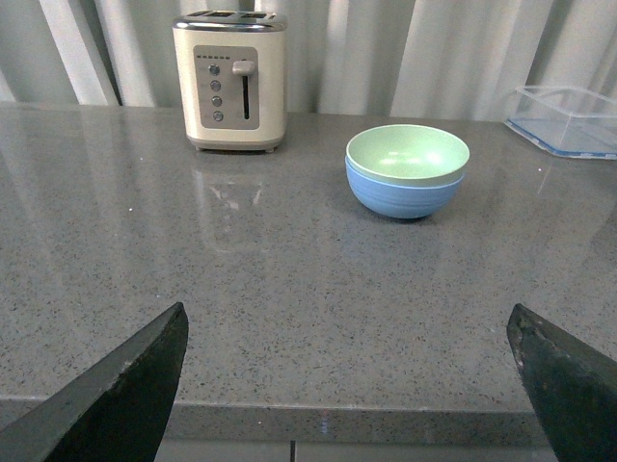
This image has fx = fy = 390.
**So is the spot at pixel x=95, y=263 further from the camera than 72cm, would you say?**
No.

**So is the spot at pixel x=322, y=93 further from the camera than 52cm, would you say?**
Yes.

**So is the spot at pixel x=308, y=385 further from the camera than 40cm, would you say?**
No.

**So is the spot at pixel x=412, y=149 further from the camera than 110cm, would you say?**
No.

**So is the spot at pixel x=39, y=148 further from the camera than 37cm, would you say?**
Yes.

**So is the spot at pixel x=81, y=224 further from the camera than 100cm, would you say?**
No.

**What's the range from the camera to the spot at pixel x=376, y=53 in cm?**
74.8cm.

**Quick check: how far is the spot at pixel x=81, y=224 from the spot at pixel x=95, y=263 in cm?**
8.3cm.

